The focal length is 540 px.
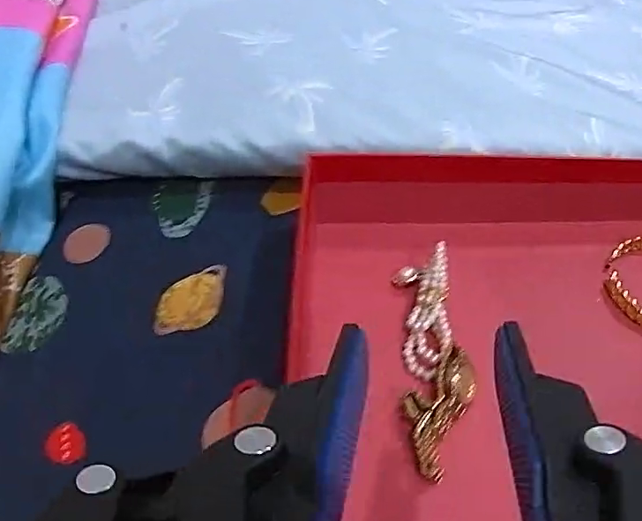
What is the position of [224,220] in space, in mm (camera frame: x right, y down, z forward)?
(-56, -22, 307)

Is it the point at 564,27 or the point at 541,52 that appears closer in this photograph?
the point at 541,52

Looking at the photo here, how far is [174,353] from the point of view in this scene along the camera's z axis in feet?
0.833

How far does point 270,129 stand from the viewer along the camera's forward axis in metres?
0.298

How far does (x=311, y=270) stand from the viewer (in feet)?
0.909

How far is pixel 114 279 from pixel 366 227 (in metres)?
0.143

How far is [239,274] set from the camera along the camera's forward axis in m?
0.282

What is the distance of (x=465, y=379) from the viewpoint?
0.227m

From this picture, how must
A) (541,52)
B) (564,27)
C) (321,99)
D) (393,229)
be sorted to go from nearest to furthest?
(393,229)
(321,99)
(541,52)
(564,27)

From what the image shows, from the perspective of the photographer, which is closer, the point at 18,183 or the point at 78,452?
the point at 78,452

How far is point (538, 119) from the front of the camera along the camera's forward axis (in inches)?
11.76

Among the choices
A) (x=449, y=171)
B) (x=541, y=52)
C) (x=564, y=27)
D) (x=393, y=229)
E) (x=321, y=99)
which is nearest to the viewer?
(x=449, y=171)

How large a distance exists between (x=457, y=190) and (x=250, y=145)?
0.116 m

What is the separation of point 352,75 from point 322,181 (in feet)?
0.311

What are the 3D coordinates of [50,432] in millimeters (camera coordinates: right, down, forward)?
(-132, 84, 228)

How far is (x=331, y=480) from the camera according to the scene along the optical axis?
0.082 m

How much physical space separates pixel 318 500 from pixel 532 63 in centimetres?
34.8

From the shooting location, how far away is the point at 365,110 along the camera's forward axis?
30.6 centimetres

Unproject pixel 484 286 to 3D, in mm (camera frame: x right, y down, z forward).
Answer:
(83, 14, 268)

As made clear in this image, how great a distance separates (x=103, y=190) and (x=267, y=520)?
303mm

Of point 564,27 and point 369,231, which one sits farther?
point 564,27

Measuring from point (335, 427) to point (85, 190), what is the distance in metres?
0.299

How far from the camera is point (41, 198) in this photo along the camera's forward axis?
0.297m
